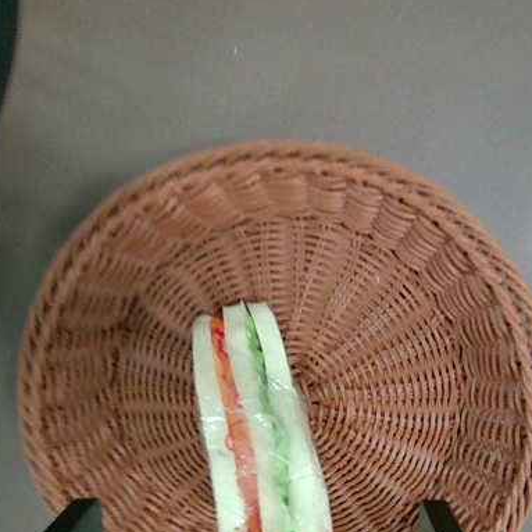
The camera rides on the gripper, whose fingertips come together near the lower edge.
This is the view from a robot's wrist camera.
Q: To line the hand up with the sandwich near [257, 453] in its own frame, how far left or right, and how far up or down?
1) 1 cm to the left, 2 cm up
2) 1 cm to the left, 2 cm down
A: 2)
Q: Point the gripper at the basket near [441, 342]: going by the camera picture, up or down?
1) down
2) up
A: 2)
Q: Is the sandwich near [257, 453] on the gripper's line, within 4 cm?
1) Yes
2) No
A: 1)
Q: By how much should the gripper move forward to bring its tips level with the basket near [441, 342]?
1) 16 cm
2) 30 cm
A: 1)
